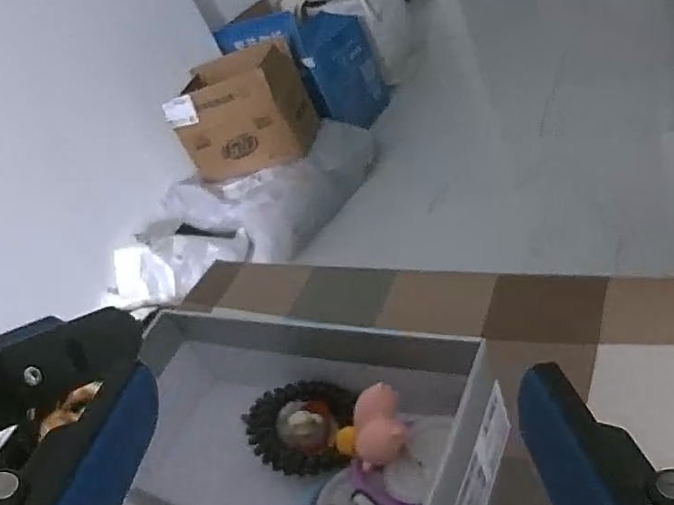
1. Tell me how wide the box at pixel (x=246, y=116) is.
287 mm
